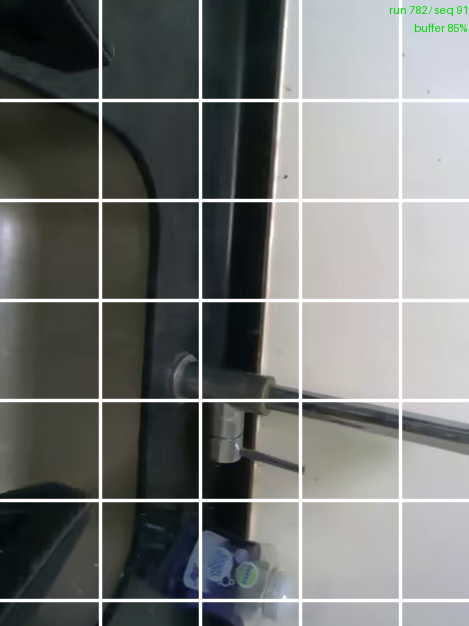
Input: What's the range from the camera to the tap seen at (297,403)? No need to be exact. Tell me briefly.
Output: Somewhere near 38cm.
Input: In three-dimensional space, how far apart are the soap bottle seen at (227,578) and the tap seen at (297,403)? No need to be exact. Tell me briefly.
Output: My estimate is 21cm.
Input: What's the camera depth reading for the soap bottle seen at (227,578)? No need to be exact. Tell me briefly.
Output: 45cm, roughly.
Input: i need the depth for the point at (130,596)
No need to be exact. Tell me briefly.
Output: Roughly 41cm from the viewpoint.
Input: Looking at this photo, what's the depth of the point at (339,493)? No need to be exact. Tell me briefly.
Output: Looks like 48cm.
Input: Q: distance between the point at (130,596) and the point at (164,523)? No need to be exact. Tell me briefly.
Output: roughly 6cm
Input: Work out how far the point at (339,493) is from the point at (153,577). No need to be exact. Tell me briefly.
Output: Somewhere around 21cm.
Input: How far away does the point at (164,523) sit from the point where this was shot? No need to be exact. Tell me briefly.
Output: Depth: 45cm.
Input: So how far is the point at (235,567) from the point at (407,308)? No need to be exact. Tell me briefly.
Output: I'd say 32cm.
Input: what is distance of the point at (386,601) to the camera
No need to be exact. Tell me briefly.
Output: Its depth is about 47cm.
